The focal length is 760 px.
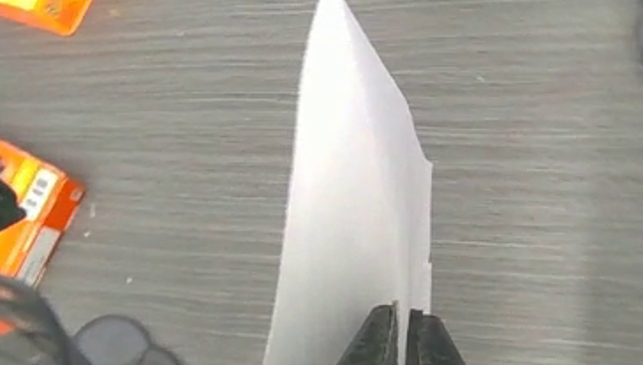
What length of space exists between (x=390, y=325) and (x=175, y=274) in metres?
0.410

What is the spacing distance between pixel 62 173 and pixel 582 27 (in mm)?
370

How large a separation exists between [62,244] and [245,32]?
203 mm

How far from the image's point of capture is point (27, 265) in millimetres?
564

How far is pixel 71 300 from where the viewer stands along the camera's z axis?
55.8 centimetres

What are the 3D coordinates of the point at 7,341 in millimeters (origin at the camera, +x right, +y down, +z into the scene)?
(-122, 63, 314)

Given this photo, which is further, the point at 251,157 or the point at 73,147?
the point at 73,147

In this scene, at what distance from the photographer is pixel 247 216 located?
0.515 meters

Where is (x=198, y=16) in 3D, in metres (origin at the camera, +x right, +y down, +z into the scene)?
(-0.089, -0.122, 0.595)

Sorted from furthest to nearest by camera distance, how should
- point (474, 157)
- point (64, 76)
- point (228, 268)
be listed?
point (64, 76) > point (228, 268) > point (474, 157)

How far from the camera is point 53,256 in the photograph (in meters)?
0.579

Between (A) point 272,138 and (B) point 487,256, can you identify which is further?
(A) point 272,138

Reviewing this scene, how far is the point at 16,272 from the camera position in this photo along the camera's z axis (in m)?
0.558

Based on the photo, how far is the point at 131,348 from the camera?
1.101ft

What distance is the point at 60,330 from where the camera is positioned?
276mm

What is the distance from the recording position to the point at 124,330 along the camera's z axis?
1.126ft

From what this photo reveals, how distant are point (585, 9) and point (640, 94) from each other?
6.7cm
